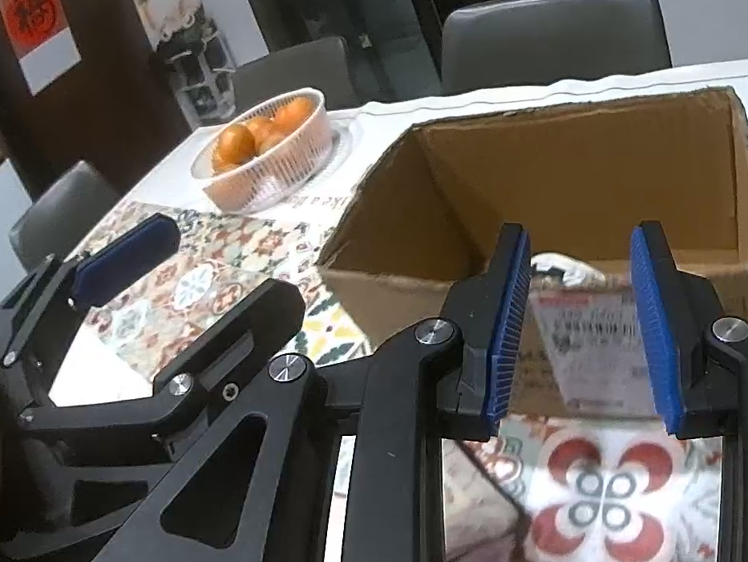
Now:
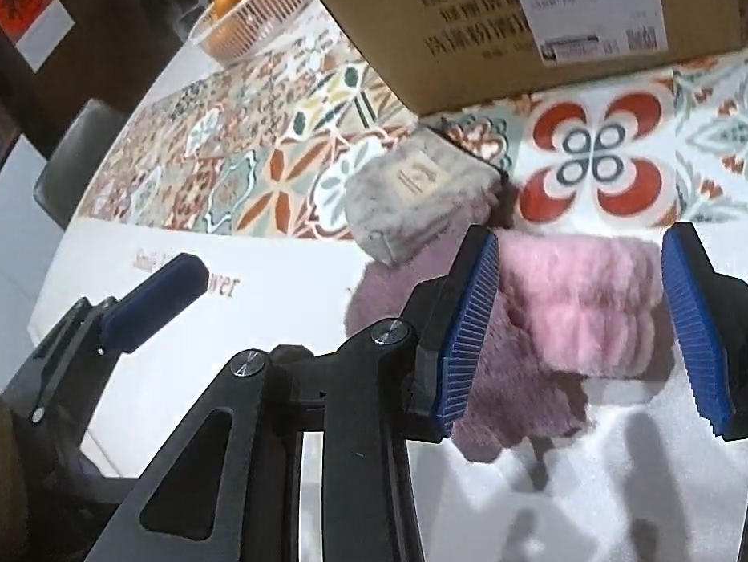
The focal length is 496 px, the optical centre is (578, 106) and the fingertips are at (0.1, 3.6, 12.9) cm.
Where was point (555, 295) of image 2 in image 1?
out of view
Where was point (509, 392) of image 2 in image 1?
out of view
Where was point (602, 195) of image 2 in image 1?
[609, 541]
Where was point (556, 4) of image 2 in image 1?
[589, 382]
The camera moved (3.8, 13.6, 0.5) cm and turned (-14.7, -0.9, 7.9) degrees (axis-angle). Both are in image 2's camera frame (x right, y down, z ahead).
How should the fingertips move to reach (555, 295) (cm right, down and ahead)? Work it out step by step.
In image 1: out of view, so can't triangulate
Depth ≈ 16.6 cm
Right of the camera ≈ -0.8 cm
Down from the camera ≈ 6.7 cm
From the fingertips = (right, down, depth) - fingertips = (-0.8, 6.7, 16.6) - (0.1, 3.6, 12.9) = (-0.9, 3.1, 3.7) cm
Between the fingers? no
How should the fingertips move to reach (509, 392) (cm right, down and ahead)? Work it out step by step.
In image 1: out of view, so can't triangulate
Depth ≈ 15.6 cm
Right of the camera ≈ -2.5 cm
Down from the camera ≈ 10.2 cm
From the fingertips = (right, down, depth) - fingertips = (-2.5, 10.2, 15.6) - (0.1, 3.6, 12.9) = (-2.6, 6.6, 2.7) cm
Between the fingers? no
